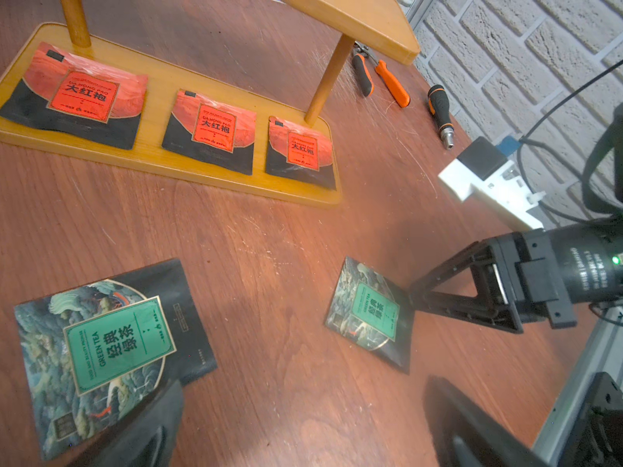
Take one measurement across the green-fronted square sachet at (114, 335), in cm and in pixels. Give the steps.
Actual span ≈ 3.7 cm
Edges: (107, 313), (127, 372)
Span in the image = √((127 − 107)² + (372 − 313)²) = 62 px
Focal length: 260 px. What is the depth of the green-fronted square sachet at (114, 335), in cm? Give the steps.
Depth = focal length × actual span ÷ span in the image = 260 × 3.7 ÷ 62 = 15.5 cm
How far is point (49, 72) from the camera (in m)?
0.211
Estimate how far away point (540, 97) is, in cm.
51.4
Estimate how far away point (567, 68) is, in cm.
47.8
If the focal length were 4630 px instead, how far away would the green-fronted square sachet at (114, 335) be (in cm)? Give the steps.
Depth = focal length × actual span ÷ span in the image = 4630 × 3.7 ÷ 62 = 276.3 cm
